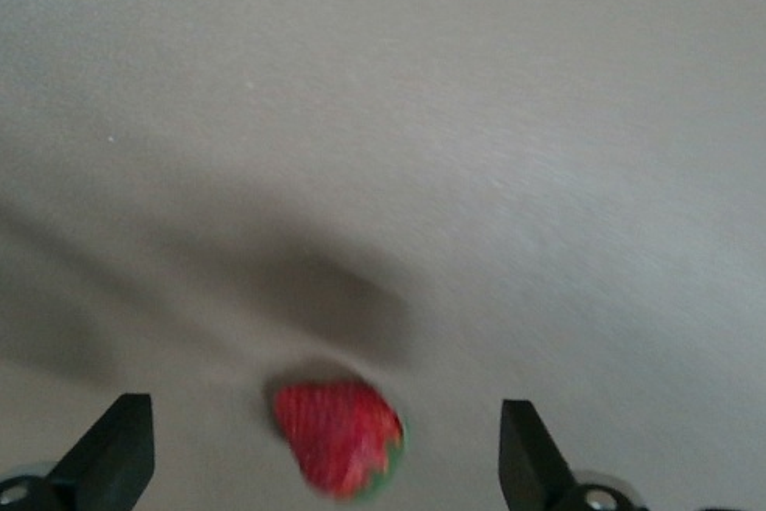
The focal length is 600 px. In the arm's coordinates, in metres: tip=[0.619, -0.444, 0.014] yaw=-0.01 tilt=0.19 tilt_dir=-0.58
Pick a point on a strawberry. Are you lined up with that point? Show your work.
Strawberry: pixel (337, 438)
Spot straight below the gripper: (324, 415)
Error right in the picture: about 0.004 m
Error up in the picture: about -0.006 m
Picture right, in the arm's axes = (cos(yaw), sin(yaw)) = (cos(-0.01), sin(-0.01)) = (1.000, -0.010)
Picture up, in the arm's axes = (-sin(yaw), cos(yaw)) = (0.010, 1.000)
Move = error right * picture right + error up * picture up = 0.004 * (1.000, -0.010) + (-0.006) * (0.010, 1.000) = (0.004, -0.006) m
Target = tip + move = (0.619, -0.444) + (0.004, -0.006) = (0.623, -0.450) m
Length of the move = sqrt(0.004^2 + (-0.006)^2) = 0.007 m
Lined up (within 0.02 m)? 0.007 < 0.02, so yes
